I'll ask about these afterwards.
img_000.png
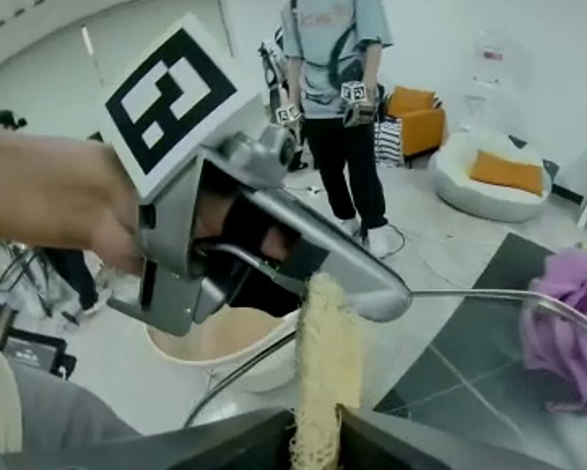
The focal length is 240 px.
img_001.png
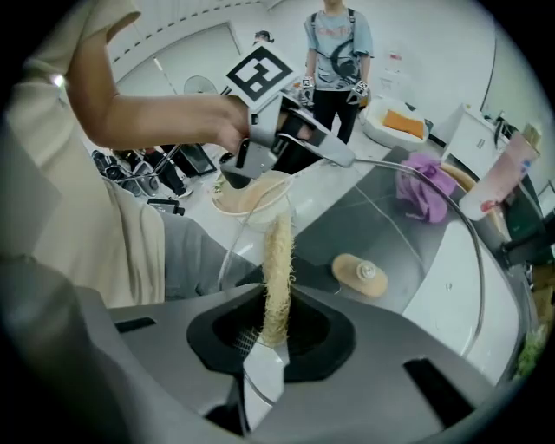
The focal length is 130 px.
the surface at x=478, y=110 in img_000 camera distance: 1.8 metres.
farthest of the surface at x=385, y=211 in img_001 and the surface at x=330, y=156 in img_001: The surface at x=385, y=211 in img_001.
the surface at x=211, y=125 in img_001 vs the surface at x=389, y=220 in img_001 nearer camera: The surface at x=211, y=125 in img_001.
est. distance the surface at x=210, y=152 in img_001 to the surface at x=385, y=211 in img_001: 2.8 metres.
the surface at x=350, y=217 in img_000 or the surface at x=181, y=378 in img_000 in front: The surface at x=181, y=378 in img_000.
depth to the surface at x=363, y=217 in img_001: 0.2 metres.
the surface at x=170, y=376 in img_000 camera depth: 1.0 metres.
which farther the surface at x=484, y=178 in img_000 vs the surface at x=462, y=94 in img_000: The surface at x=462, y=94 in img_000.
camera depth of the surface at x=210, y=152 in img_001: 2.2 metres.
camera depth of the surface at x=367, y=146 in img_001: 1.4 metres.
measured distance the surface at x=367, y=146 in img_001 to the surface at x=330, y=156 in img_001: 1.9 metres.
